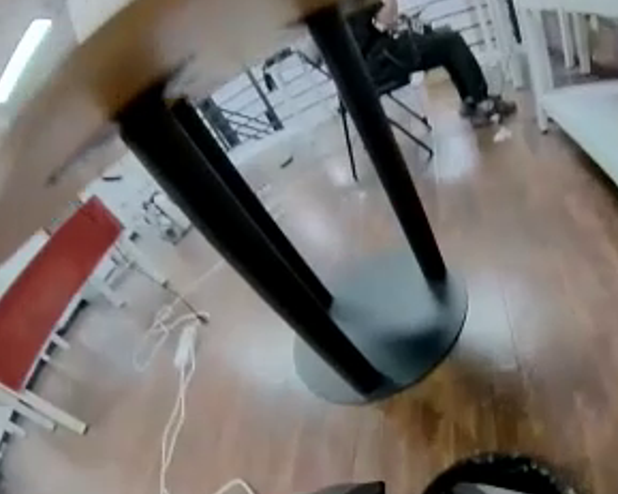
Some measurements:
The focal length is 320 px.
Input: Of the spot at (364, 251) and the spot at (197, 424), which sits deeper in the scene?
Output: spot at (364, 251)
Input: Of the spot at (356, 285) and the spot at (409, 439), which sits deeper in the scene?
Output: spot at (356, 285)
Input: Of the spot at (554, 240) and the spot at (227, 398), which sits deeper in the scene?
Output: spot at (227, 398)
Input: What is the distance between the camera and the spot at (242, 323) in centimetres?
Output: 124.7
